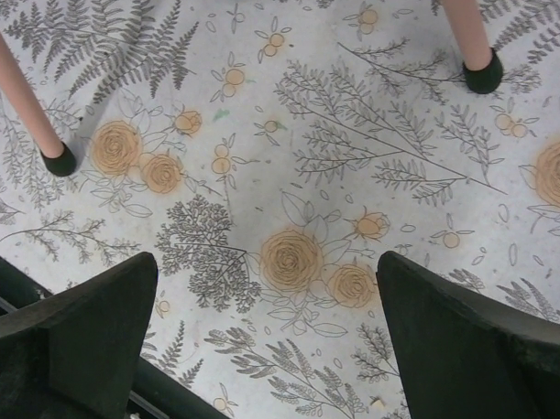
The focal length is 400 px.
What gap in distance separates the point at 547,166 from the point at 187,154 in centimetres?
22.2

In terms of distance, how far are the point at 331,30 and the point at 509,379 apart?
0.787 ft

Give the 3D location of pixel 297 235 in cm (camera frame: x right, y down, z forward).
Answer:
(1.1, 1.7, 25.3)

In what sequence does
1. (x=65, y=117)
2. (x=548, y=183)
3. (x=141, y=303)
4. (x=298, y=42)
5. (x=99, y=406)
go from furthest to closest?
(x=65, y=117), (x=298, y=42), (x=548, y=183), (x=141, y=303), (x=99, y=406)

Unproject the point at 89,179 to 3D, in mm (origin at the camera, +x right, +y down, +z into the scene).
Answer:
(-137, -21, 279)

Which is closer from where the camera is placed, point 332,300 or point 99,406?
point 99,406

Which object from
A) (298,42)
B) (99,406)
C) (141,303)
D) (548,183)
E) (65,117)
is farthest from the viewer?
(65,117)

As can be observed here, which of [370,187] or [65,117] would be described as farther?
[65,117]

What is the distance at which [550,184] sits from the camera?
23.2 cm

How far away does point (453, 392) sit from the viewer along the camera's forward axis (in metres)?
0.089

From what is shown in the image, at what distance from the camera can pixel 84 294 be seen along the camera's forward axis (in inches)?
3.85

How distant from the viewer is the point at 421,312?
10.7 cm

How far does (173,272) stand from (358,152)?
5.70 inches

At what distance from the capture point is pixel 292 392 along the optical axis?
0.247m

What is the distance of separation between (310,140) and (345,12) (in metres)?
0.087

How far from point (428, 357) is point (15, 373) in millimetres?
92

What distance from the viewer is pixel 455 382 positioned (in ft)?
0.291

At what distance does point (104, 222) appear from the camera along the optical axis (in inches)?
10.83

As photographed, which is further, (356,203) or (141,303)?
(356,203)

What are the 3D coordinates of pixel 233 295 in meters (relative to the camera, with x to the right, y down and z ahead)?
(-0.031, 0.056, 0.257)

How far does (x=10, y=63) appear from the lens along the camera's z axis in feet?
0.606

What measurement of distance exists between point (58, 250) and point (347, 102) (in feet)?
0.744

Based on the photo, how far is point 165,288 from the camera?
0.869ft
